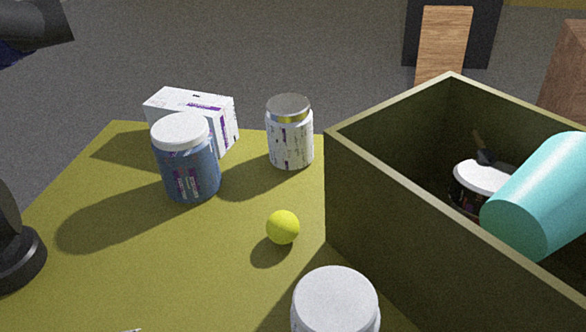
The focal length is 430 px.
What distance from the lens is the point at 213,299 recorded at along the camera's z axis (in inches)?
19.51

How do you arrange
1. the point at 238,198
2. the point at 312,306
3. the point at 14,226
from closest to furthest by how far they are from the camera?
the point at 312,306
the point at 14,226
the point at 238,198

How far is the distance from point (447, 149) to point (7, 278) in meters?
0.56

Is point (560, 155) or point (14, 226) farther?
point (14, 226)

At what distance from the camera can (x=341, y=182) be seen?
0.46 meters

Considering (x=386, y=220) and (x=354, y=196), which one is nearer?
(x=386, y=220)

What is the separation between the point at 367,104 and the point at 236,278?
173.5 cm

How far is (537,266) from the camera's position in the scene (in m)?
0.30

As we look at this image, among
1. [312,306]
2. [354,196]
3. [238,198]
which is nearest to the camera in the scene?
[312,306]

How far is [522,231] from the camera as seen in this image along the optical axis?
0.35 m

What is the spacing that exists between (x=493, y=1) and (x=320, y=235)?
6.671 feet

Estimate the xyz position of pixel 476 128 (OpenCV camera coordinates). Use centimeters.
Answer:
(22.2, -4.6, 52.4)

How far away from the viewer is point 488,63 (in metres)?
2.32

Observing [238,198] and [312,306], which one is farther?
[238,198]

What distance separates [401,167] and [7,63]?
69.1 cm

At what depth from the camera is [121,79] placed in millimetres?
2508

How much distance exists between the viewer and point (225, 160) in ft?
2.29

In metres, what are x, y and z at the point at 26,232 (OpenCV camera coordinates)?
(-0.338, 0.085, 0.548)

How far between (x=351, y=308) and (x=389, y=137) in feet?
0.80

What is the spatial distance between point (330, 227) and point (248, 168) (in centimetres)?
20.5

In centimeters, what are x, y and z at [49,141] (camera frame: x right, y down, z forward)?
(-115.3, -11.6, 204.5)

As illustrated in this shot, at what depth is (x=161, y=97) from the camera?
2.335 ft

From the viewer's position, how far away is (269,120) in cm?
62.5
